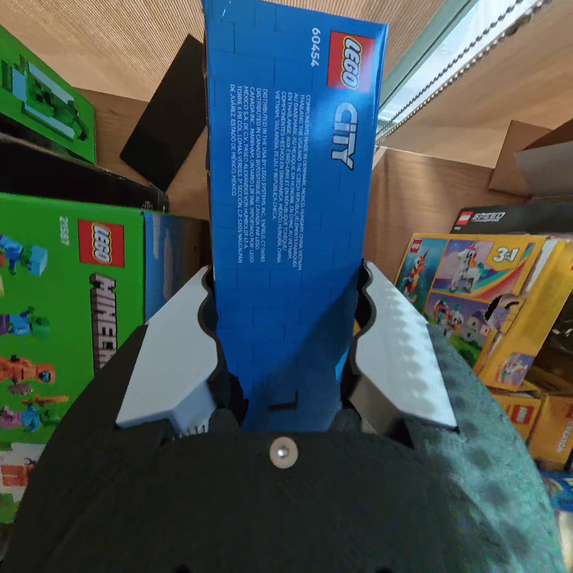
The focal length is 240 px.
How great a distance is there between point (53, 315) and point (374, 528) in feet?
0.50

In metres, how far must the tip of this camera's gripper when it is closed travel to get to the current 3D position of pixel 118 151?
0.34

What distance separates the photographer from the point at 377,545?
38 mm

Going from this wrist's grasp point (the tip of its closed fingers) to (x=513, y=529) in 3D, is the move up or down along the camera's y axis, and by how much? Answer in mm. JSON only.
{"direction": "down", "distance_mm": 58}

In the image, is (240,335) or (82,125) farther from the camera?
(82,125)

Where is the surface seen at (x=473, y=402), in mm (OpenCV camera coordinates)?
(49, 30, 63)

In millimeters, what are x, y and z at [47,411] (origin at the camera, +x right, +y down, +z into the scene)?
(-128, 67, 129)

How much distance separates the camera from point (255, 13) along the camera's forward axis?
0.09m

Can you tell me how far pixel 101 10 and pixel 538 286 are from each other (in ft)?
1.73

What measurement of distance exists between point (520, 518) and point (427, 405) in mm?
23

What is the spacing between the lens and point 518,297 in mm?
209

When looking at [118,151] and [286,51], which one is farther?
[118,151]

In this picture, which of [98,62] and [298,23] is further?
[98,62]

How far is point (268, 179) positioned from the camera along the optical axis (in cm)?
10.5

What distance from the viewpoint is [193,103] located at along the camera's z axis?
1.065 feet

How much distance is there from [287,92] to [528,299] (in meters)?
0.25

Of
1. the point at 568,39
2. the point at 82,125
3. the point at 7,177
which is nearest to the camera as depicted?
the point at 7,177

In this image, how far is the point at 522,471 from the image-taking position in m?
0.05

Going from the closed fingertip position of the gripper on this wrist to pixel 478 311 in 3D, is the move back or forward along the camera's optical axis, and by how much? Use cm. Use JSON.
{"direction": "forward", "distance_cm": 8.9}

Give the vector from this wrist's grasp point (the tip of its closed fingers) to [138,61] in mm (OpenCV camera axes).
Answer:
(-216, -315, 199)

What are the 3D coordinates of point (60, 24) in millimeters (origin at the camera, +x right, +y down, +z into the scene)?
(-275, -319, 293)

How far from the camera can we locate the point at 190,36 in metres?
0.31

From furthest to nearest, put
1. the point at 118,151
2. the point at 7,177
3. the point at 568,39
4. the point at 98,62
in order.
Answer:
the point at 98,62 → the point at 118,151 → the point at 568,39 → the point at 7,177

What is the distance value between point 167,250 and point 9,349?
0.291 ft

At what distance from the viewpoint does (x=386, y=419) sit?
64mm

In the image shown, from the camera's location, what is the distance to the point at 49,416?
0.13m

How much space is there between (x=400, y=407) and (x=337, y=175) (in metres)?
0.10
